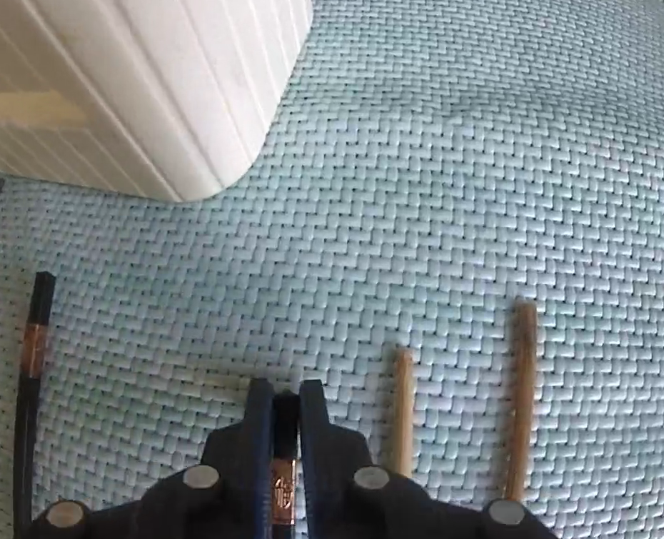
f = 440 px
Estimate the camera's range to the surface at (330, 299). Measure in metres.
The depth is 0.141 metres.
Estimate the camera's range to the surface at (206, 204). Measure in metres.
The depth is 0.156 metres.
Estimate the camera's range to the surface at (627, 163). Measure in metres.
The depth is 0.150 metres.
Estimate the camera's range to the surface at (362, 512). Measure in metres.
The depth is 0.071 metres.
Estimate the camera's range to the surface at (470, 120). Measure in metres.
The depth is 0.159 metres.
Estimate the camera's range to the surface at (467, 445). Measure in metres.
The depth is 0.124 metres.
